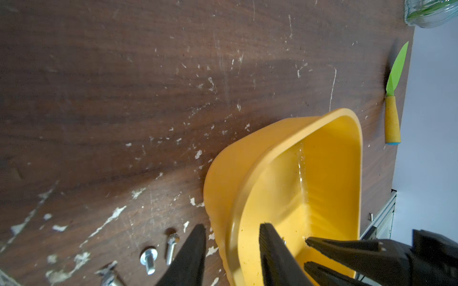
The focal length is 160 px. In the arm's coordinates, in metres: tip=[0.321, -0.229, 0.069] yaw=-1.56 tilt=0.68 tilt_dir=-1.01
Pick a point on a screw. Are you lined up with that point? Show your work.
Screw: at (148, 256)
Spot straight below the gripper: (203, 203)
Gap right in the picture ≈ -0.039 m
Gap up in the picture ≈ -0.035 m
Picture right, in the arm's axes = (cos(yaw), sin(yaw)) = (cos(-1.56), sin(-1.56)) = (0.011, -1.000)
Picture up, in the arm's axes = (-sin(yaw), cos(yaw)) = (1.000, 0.011)
Move = gap right × picture right + gap up × picture up = -0.039 × (0.011, -1.000) + (-0.035) × (1.000, 0.011) = (-0.035, 0.039) m
Goal = tip + move = (0.321, -0.229) + (-0.035, 0.039) = (0.286, -0.190) m
Distance to move = √((-0.035)² + 0.039²) = 0.052 m
Lined up (within 0.02 m)? 0.052 ≥ 0.02, so no
